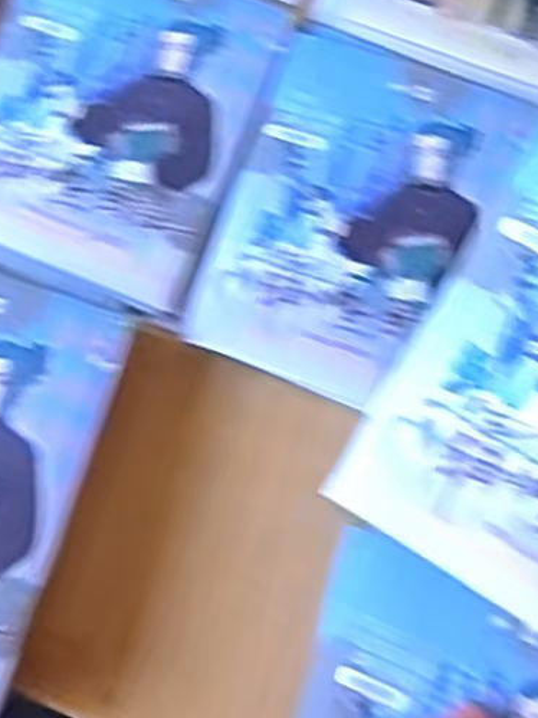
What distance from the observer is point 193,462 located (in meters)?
0.385

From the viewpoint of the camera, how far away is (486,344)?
1.010 ft

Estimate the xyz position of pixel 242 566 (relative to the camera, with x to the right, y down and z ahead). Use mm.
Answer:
(-10, 72, 380)

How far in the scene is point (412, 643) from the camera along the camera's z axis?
36.8 cm

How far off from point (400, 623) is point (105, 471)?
0.113 metres

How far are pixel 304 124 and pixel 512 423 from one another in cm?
16.1

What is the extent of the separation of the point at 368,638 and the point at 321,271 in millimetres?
128

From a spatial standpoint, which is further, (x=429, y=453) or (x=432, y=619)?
(x=432, y=619)

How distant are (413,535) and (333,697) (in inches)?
3.32

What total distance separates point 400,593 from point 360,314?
0.318 feet

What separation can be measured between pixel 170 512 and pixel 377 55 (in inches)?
8.07

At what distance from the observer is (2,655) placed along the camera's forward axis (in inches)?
13.13

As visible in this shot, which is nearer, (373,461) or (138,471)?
(373,461)

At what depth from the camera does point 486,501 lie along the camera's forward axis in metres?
0.306

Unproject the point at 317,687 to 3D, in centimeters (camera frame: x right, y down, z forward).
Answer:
(1.5, 10.6, 36.5)

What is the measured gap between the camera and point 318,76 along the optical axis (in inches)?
16.52

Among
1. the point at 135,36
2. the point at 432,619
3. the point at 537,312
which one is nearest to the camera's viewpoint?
the point at 537,312

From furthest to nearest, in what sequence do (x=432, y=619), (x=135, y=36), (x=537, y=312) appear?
1. (x=135, y=36)
2. (x=432, y=619)
3. (x=537, y=312)

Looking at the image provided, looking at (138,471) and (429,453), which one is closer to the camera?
(429,453)

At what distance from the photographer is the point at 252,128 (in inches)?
16.07

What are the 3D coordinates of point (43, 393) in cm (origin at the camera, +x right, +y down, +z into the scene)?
(-7.8, 1.2, 35.8)

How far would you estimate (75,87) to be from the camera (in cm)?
40.2

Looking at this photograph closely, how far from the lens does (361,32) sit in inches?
17.07
